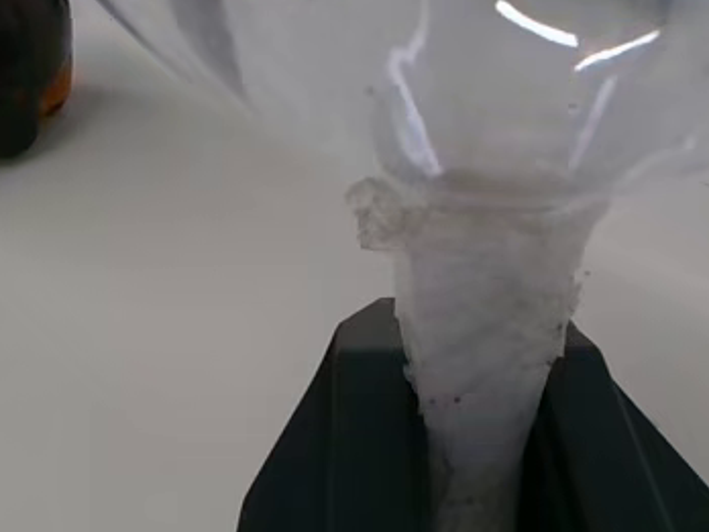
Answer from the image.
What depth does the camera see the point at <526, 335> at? 6.6 cm
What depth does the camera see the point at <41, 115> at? 21.8 cm
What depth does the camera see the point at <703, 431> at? 15.2 cm
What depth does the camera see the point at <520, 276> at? 6.3 cm
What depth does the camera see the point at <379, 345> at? 7.5 cm
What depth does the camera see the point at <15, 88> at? 19.9 cm
